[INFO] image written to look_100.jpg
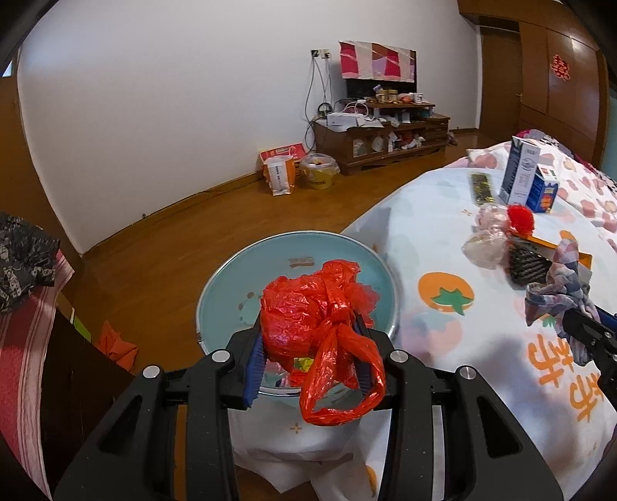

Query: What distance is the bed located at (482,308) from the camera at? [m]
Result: 0.189 m
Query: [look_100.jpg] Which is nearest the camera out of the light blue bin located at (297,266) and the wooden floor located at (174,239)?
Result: The light blue bin
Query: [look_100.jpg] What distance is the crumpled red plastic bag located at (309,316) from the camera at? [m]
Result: 0.097 m
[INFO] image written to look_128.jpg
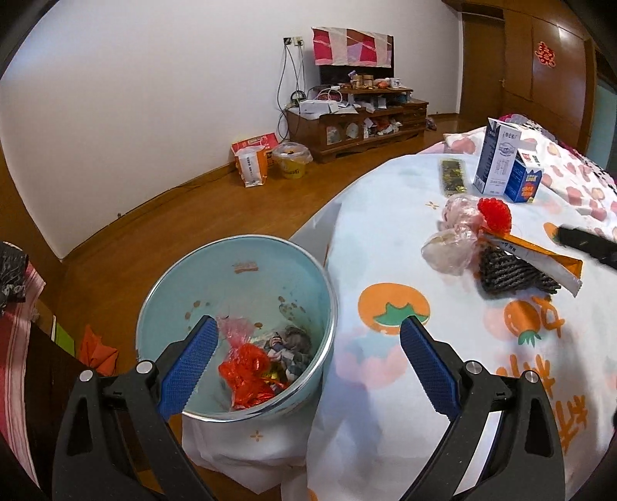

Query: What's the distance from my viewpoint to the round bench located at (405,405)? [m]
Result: 0.135 m
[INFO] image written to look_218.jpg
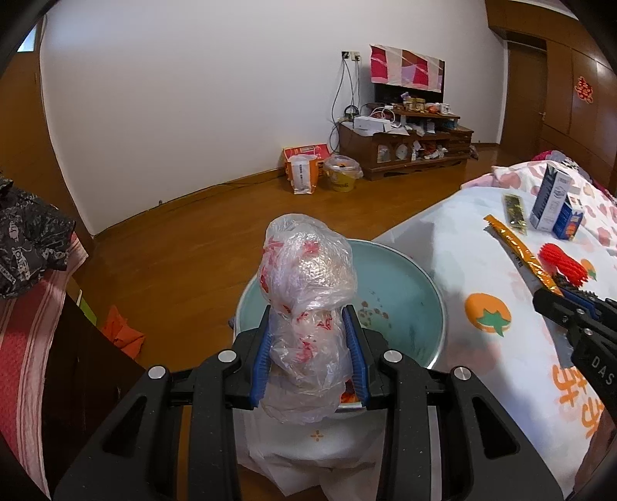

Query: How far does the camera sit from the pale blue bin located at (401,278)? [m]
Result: 0.294 m
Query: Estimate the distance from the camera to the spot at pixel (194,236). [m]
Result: 1.418 m
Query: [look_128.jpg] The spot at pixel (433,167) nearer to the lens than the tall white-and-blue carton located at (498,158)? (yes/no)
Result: No
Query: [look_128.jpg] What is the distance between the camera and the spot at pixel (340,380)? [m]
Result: 0.168 m
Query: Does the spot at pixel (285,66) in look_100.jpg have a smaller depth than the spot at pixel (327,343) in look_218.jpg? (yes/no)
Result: No
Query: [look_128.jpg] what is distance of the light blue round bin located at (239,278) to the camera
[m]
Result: 0.332 m
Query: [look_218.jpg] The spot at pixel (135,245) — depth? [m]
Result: 1.404 m
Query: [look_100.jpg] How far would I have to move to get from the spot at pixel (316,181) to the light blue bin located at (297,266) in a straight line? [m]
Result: 1.388 m
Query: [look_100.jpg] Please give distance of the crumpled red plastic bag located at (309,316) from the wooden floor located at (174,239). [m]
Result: 1.652 m
